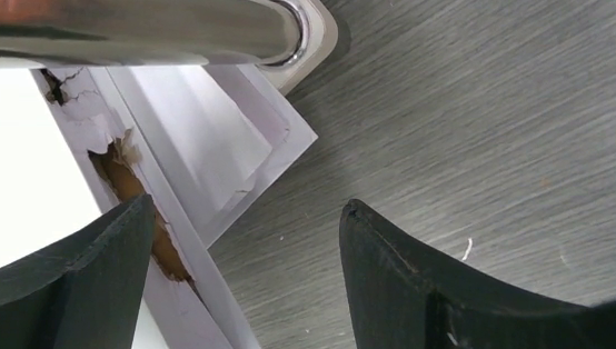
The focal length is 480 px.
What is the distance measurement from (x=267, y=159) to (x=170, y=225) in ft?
0.136

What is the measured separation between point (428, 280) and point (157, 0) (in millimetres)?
91

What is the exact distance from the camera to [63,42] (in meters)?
0.095

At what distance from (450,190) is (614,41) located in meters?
0.092

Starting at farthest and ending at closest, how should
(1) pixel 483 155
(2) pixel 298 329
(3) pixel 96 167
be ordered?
(2) pixel 298 329 → (1) pixel 483 155 → (3) pixel 96 167

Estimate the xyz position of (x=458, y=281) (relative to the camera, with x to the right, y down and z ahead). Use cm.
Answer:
(2.5, 1.8, 8.6)

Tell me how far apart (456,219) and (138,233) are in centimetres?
16.9

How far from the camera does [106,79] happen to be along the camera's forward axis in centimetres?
16.7

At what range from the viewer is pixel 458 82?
0.236m

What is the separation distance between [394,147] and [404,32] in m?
0.058

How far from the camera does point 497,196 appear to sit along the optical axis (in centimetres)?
24.0

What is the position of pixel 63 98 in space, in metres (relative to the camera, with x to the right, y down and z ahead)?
(-0.082, -0.026, 0.153)

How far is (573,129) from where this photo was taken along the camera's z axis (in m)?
0.223

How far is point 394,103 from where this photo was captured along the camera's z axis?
249 millimetres

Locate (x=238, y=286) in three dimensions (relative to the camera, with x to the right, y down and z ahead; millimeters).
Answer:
(-45, 71, 308)

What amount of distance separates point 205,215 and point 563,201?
16.2cm

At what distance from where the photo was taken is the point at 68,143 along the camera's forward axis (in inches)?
5.85

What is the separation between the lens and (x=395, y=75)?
0.808 feet

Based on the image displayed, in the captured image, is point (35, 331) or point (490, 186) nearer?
point (35, 331)

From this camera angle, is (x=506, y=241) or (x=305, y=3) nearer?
(x=305, y=3)

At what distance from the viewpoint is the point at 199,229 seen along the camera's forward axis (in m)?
0.173

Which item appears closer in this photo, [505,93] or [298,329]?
[505,93]

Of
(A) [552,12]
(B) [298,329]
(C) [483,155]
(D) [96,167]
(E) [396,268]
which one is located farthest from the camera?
(B) [298,329]
